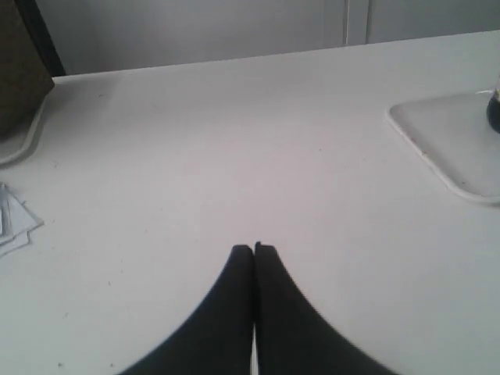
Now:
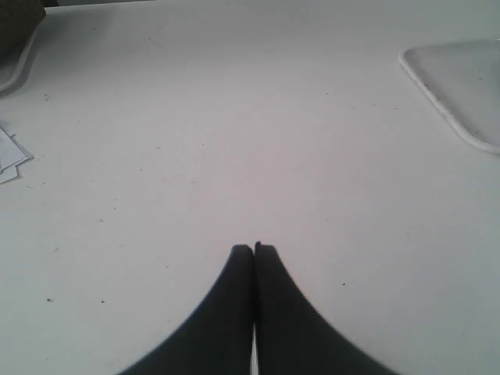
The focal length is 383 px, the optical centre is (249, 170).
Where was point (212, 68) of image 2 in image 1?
[212, 129]
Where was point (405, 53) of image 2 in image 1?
[390, 109]
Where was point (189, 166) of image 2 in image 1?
[192, 226]
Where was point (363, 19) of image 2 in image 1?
[350, 78]
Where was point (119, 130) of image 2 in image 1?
[125, 193]
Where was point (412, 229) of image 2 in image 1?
[408, 281]
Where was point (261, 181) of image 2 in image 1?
[261, 238]
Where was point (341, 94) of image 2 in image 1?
[334, 150]
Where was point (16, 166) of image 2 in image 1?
[28, 232]
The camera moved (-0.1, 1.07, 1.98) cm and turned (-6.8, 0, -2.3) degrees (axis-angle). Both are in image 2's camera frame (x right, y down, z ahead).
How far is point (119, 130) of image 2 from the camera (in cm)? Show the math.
Match in image 1: (125, 193)
Lens distortion: small
With the camera's turn undone = (125, 193) rotated by (6.8, 0, 2.3) degrees = (125, 142)
Disparity in y = 142 - 130 = 12 px
Pixels from centre = 142 - 170 = -28 px
Depth = (focal length × move down - pixels from centre × move ahead) / disparity = (383 × 1.07 - (-28) × 1.98) / 12 = (409.81 - (-55.44)) / 12 = 465.25 / 12 = 38.8 cm
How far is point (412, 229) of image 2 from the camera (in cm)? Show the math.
Match in image 1: (408, 281)
Lens distortion: small
With the camera's turn undone = (408, 281) rotated by (6.8, 0, 2.3) degrees = (400, 239)
Disparity in x = 400 - 412 = -12 px
Pixels from centre = 400 - 249 = 151 px
Depth = (focal length × move right - pixels from centre × move ahead) / disparity = (383 × (-0.1) - 151 × 1.98) / (-12) = (-38.3 - 298.98) / (-12) = -337.28 / (-12) = 28.1 cm
